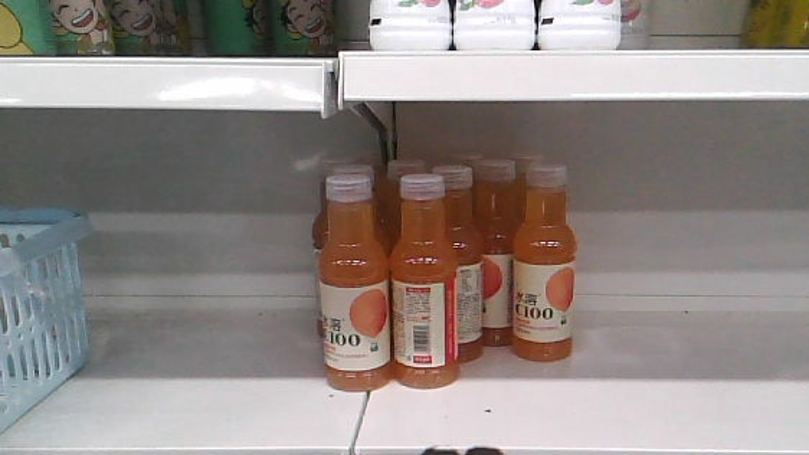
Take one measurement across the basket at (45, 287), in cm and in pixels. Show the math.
Real span: about 18.6 cm
Opposite edges: (45, 209), (45, 396)
Span in the image = 396 - 209 = 187 px
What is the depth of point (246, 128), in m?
0.820
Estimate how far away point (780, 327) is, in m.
0.827
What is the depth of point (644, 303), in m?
0.880
